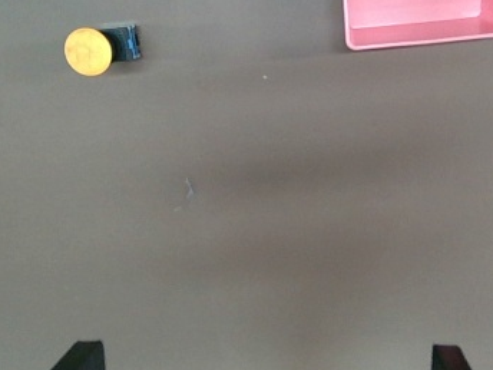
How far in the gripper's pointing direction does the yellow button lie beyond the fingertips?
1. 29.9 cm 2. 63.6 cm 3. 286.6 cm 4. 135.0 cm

1

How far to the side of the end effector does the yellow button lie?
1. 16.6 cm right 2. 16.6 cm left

2

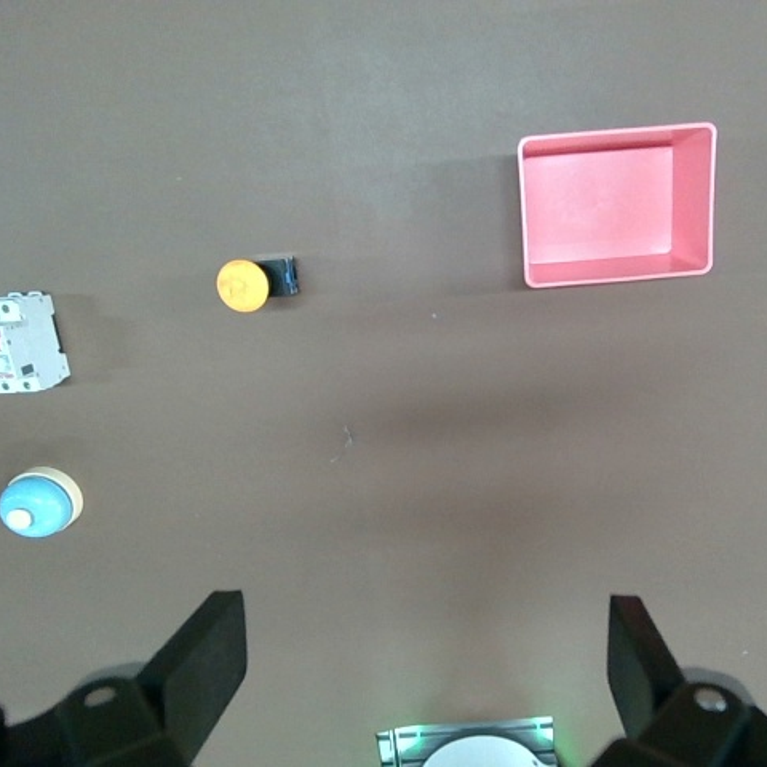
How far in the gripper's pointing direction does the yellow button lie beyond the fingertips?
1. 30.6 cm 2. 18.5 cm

1

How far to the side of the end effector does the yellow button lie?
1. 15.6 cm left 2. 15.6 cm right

1

